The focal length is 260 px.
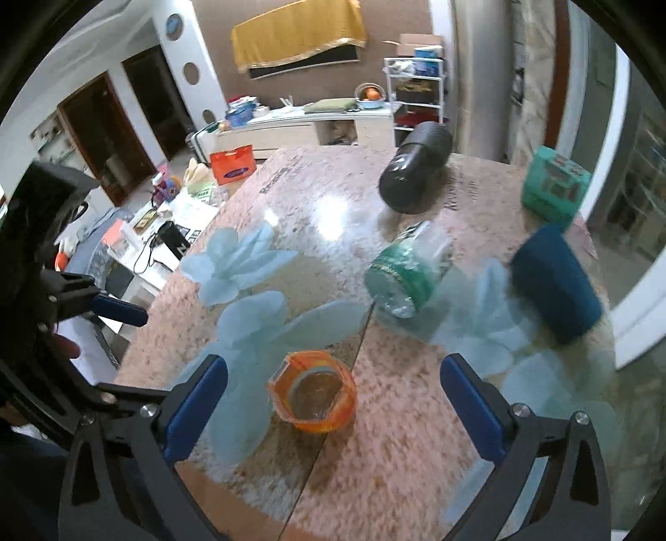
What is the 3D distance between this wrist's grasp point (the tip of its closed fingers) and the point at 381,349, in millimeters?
118

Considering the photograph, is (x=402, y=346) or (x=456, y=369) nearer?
(x=456, y=369)

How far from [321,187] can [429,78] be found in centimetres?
124.6

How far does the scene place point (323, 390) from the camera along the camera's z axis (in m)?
0.22

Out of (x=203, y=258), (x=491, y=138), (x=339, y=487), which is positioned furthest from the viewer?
(x=491, y=138)

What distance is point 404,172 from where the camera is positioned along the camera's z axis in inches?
11.30

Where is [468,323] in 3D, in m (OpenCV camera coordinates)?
(0.134, 0.042, 0.231)

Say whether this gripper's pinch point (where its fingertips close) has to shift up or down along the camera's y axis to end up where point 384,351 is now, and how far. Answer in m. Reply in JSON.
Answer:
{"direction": "down", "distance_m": 0.029}

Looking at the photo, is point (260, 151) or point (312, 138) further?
point (260, 151)

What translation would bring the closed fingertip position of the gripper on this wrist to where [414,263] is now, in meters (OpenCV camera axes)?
(0.066, -0.053, 0.079)

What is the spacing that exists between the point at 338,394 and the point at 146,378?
266mm

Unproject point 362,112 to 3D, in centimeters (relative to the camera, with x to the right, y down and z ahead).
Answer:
(18.5, -114.7, 144.7)

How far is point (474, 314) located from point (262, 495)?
27.5 cm

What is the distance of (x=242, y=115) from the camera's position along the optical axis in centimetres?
178.8

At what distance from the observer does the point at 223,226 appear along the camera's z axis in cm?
40.0

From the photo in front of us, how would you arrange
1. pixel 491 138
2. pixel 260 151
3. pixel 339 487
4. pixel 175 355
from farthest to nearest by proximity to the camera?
pixel 260 151 > pixel 491 138 > pixel 175 355 > pixel 339 487

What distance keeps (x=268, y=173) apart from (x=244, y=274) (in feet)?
0.86

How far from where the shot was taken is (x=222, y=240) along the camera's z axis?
377 mm

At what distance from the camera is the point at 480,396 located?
73 mm

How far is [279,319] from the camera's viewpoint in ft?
0.90

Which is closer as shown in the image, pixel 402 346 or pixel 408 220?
pixel 402 346

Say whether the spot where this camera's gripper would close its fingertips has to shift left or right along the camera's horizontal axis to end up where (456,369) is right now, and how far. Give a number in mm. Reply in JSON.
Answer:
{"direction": "right", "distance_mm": 49}

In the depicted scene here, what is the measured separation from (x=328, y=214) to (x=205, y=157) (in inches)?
103.93

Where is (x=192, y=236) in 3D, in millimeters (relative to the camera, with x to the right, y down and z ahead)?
(-534, -171, 840)

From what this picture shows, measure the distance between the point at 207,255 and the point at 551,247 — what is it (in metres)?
0.45

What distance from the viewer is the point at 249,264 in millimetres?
333

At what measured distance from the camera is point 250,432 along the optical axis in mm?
207
